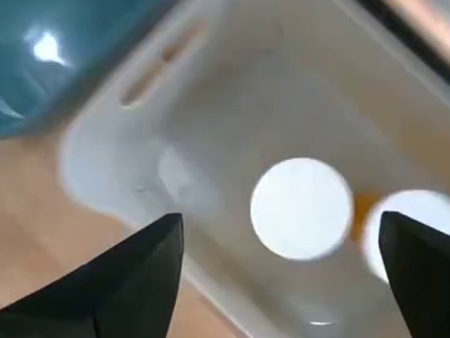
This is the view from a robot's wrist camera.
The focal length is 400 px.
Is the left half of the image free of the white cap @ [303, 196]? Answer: Yes.
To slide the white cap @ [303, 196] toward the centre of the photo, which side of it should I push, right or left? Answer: Right.
